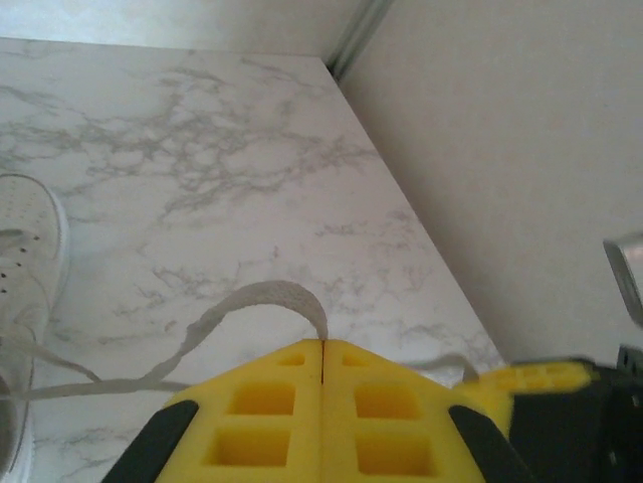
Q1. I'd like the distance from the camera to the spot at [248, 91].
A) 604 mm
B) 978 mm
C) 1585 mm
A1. A) 604 mm

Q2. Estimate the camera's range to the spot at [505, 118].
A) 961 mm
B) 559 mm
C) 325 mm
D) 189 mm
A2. B) 559 mm

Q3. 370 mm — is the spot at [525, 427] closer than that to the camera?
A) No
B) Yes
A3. B) Yes

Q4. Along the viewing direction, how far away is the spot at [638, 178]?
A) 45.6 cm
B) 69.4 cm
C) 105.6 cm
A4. A) 45.6 cm

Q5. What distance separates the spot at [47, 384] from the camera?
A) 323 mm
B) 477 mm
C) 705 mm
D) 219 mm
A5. A) 323 mm

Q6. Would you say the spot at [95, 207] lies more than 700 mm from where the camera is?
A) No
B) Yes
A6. A) No

